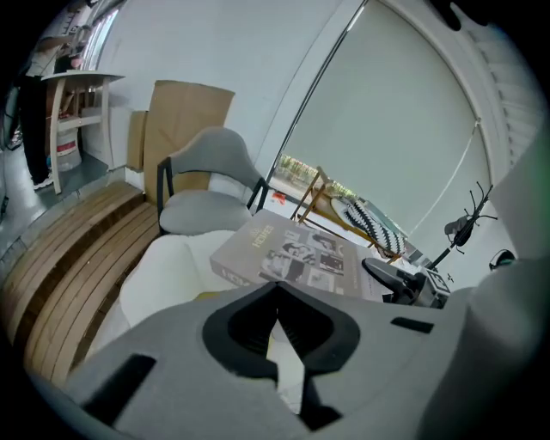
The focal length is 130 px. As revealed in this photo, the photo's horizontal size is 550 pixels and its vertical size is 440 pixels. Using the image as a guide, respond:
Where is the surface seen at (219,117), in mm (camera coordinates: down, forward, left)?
(-616, 616, 340)

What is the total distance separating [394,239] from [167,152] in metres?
1.52

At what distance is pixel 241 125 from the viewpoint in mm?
663

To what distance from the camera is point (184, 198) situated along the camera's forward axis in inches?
23.12

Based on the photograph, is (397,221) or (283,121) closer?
(283,121)

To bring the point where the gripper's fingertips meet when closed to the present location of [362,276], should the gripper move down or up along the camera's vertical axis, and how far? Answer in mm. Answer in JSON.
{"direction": "down", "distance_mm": 38}

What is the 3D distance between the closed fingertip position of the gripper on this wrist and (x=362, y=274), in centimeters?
15.6

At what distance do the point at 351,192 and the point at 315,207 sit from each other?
2.302 ft

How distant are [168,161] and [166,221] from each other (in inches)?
10.76

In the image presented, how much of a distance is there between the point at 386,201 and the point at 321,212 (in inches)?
39.22

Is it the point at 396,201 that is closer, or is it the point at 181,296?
the point at 181,296

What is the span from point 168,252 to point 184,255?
64 mm

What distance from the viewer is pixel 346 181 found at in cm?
99.0

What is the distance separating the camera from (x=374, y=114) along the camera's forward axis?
26.14 inches

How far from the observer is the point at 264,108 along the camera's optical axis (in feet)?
1.98

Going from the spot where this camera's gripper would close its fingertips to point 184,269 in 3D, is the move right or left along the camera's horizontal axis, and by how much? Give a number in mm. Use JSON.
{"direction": "left", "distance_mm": 369}

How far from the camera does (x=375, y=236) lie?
54.9 centimetres

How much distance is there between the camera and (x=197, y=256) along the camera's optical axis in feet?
1.50

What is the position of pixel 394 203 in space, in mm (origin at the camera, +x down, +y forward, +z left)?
(-172, 1033, -1186)

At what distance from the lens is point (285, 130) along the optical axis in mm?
647

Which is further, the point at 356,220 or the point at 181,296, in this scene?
the point at 356,220

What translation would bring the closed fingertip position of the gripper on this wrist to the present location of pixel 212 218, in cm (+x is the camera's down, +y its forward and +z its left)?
(-6.1, 45.7, 30.5)

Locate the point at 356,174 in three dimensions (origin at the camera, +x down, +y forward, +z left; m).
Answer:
(-0.385, 0.944, -0.658)

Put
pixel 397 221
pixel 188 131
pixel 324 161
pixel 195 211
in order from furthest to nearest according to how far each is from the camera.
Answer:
pixel 397 221, pixel 324 161, pixel 188 131, pixel 195 211

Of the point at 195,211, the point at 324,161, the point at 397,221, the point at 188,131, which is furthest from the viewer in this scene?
the point at 397,221

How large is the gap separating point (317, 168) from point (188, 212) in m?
0.75

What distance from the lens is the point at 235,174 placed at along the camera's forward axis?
77.4 centimetres
